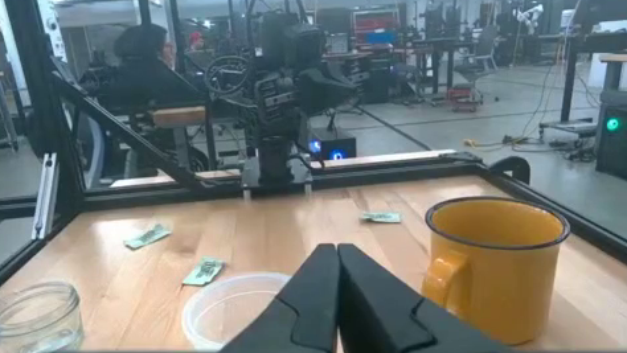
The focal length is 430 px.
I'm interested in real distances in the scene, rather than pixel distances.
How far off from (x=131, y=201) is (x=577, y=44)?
3.967 metres

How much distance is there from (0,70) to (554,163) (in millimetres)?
5452

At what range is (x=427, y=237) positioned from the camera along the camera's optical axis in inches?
21.67

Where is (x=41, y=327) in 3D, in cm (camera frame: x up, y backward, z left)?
(-12.7, -34.5, 23.0)

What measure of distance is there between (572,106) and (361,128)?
83.64 inches

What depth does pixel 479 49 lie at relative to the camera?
4.852 m

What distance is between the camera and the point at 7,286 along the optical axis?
496 millimetres

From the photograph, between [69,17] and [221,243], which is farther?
[69,17]

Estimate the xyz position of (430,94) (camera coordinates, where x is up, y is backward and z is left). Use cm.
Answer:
(92.9, -497.0, -132.9)

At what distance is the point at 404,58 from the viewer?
4.836 meters

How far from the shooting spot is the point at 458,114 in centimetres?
496.5

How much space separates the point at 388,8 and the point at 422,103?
110.3cm

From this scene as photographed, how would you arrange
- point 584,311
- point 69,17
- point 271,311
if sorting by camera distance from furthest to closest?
point 69,17, point 584,311, point 271,311

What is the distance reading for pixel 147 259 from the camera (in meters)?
0.540

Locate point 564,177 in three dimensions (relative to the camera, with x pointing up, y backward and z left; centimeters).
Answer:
(-1.4, -346.6, -200.0)

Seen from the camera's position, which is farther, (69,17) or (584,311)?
(69,17)

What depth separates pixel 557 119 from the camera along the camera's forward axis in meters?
4.326

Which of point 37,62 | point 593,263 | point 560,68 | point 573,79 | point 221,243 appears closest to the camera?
point 593,263

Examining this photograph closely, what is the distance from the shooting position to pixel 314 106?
1.896 ft

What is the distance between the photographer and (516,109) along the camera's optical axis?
4.782 meters

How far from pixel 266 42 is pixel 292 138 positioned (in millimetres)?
175

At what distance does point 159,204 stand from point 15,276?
0.260 meters

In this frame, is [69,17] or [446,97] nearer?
[69,17]
